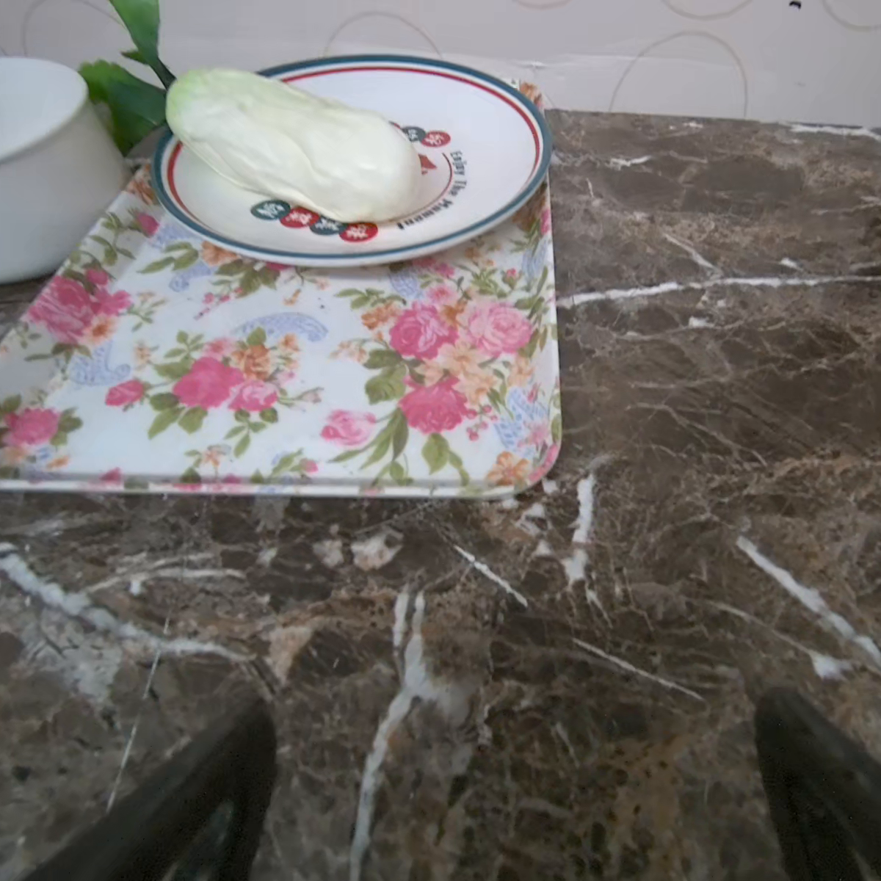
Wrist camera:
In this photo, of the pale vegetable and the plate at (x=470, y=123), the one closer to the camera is the pale vegetable.
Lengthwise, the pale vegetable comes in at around 12.7 centimetres.
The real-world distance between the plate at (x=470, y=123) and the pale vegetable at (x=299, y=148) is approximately 12.1 centimetres.
